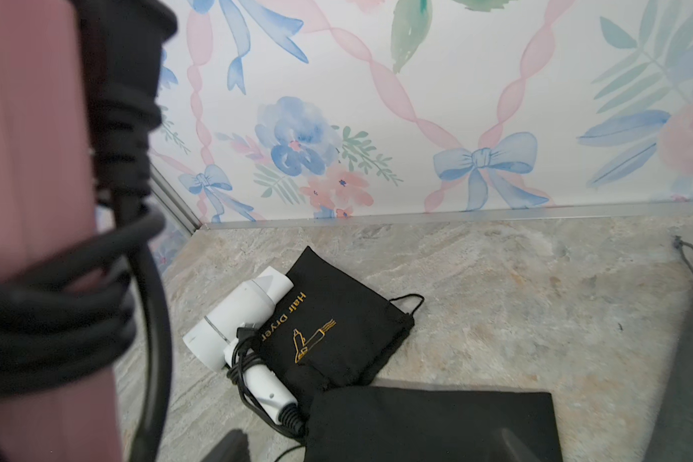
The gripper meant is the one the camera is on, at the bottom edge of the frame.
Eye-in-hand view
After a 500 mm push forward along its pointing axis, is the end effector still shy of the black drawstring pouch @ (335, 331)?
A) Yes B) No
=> B
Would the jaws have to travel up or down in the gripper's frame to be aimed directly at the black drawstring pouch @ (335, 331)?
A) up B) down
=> B
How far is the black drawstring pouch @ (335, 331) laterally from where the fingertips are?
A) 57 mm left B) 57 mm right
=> A
